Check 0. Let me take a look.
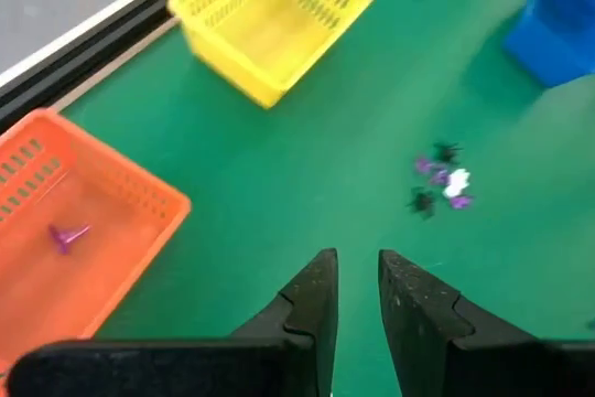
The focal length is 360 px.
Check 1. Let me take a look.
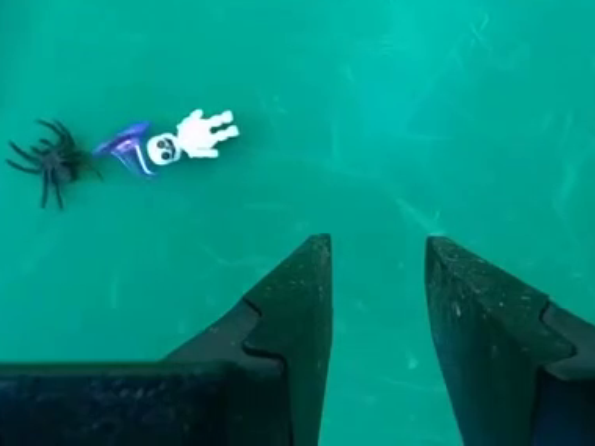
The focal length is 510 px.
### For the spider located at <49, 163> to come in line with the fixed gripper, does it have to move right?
Yes.

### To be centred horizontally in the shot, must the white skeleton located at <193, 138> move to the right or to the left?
Right.

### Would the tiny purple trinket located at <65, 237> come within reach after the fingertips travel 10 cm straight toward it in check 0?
No.

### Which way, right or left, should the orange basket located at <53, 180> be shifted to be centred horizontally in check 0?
Right.

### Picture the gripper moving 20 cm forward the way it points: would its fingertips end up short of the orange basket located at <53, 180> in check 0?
No.

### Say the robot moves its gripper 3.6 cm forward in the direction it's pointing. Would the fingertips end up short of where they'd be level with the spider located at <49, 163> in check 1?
Yes.

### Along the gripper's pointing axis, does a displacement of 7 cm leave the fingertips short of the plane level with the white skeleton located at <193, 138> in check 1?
Yes.

